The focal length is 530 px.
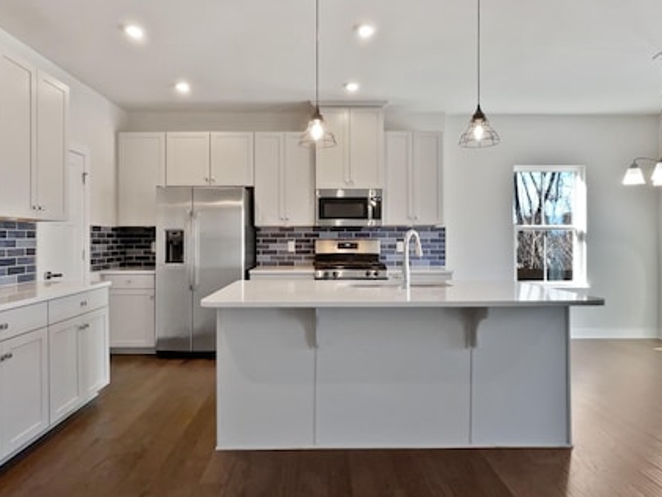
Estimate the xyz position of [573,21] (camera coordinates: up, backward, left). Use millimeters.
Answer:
(1488, -3669, -1592)

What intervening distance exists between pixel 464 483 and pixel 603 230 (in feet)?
15.3

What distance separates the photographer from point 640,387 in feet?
13.4

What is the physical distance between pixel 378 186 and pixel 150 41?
2584 mm

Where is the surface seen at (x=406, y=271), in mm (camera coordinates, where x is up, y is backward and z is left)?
(-137, -3124, -437)

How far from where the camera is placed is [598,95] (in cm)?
541

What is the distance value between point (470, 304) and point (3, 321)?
88.5 inches

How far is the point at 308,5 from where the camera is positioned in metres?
3.39

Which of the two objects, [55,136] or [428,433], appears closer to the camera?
[428,433]

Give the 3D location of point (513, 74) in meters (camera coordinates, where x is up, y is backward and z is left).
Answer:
(1.49, -4.76, -1.57)

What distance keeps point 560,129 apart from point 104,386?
5426mm

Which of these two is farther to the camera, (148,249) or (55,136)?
(148,249)

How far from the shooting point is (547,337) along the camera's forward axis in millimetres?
2947

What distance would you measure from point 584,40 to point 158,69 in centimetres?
332

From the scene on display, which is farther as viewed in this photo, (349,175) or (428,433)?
(349,175)

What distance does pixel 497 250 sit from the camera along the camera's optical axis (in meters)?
6.13

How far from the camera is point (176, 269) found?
5319mm

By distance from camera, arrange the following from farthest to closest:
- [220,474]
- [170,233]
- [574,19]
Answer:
[170,233], [574,19], [220,474]

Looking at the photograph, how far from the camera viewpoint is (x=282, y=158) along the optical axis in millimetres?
5650

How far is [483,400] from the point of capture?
9.60 feet

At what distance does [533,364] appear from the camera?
2.94m

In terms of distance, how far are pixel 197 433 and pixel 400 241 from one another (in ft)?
10.9

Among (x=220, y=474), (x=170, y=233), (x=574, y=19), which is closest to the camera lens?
(x=220, y=474)
